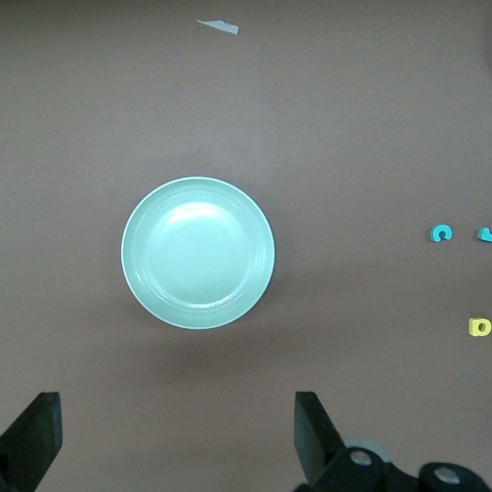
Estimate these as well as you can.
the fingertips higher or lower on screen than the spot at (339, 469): higher
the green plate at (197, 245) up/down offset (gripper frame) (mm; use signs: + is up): 37
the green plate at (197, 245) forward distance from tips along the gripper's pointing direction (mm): 368
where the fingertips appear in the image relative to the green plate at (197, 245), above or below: below
